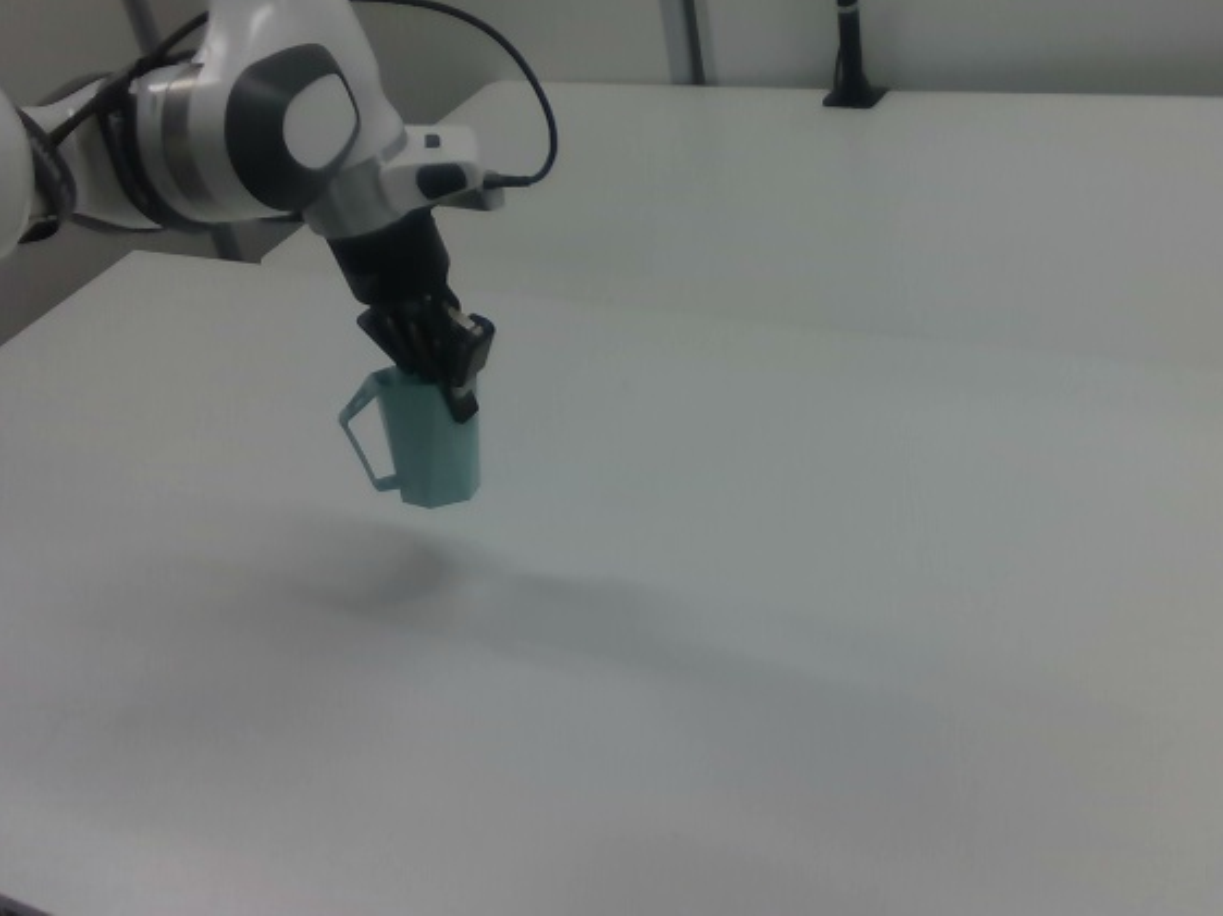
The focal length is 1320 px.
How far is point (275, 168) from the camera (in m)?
0.764
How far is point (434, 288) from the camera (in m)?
0.928
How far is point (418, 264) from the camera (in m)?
0.916
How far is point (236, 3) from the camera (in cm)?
79.0
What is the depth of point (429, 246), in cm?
92.1
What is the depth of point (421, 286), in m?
0.921
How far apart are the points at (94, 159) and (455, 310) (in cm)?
25.8
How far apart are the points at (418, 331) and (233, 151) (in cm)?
23.0
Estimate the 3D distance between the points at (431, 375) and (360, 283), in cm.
10.4
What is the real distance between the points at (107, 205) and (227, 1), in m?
0.143
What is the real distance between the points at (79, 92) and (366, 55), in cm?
17.6
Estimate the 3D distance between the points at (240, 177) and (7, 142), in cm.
17.7
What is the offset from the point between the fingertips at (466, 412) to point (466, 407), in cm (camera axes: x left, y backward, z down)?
-0.3, 1.9, -0.4
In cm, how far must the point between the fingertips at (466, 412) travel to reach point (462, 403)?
2.0
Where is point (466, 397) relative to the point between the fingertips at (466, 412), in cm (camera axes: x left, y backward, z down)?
-0.3, 2.3, -1.2
